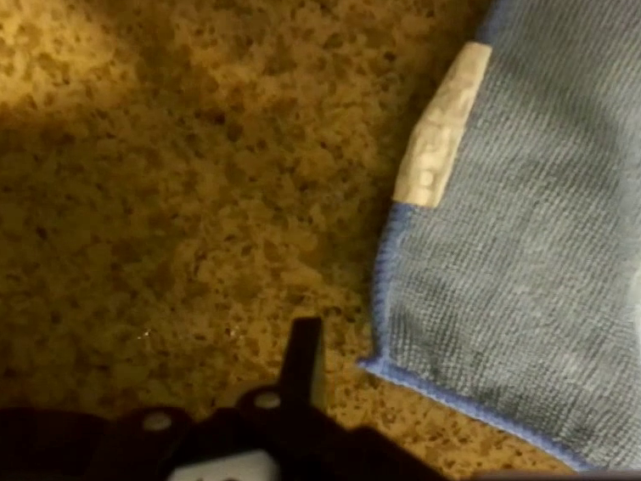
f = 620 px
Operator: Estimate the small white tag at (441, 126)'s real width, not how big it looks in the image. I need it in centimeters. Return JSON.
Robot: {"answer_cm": 1.2}
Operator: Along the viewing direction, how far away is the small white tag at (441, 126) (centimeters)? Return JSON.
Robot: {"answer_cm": 16.9}
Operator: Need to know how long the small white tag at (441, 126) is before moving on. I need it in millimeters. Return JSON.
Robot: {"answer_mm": 46}
